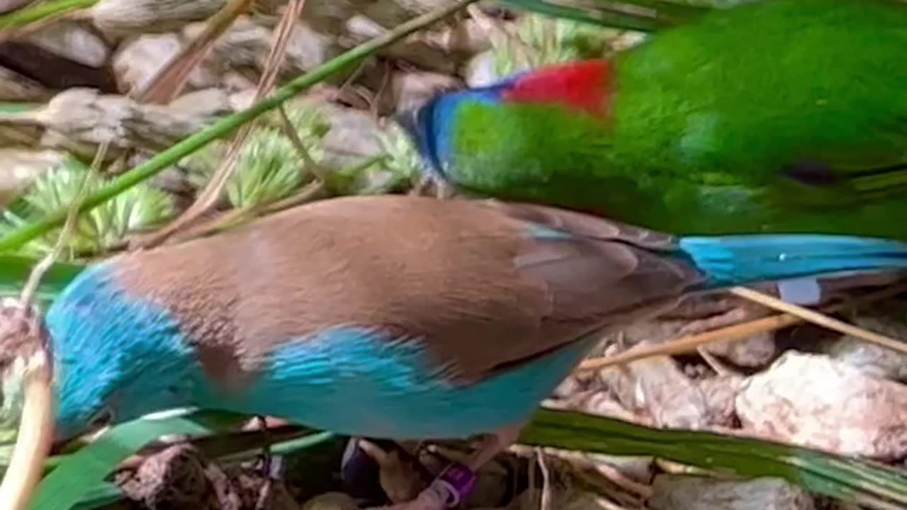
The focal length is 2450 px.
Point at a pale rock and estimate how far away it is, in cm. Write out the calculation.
Position in the image: (125, 119)
Edge pixels: (35, 121), (232, 112)
Apparent size = sqrt((232 - 35)^2 + (121 - 112)^2) = 197 px
Physical size ≈ 2.5 cm
Distance = focal length * physical size / apparent size = 2450 * 2.5 / 197 = 31.1 cm
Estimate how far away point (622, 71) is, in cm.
34.0
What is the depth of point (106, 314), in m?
0.270
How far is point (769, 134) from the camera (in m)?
0.327
